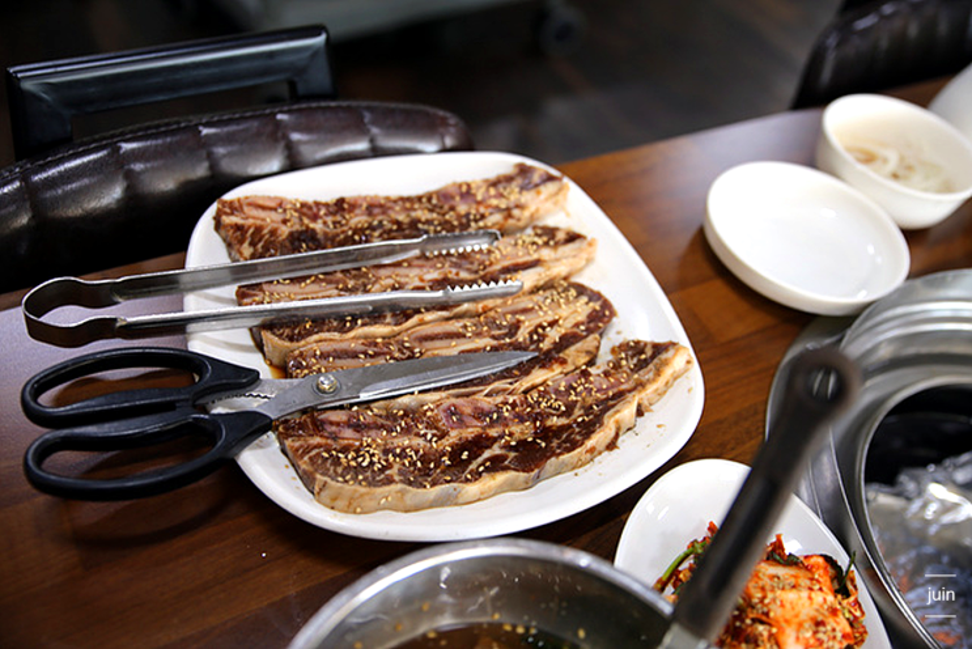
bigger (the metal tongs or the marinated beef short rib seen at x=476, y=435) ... The metal tongs
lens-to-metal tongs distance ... 58.6 cm
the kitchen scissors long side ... 22.4 cm
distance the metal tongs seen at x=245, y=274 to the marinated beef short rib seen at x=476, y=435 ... 14.6 cm
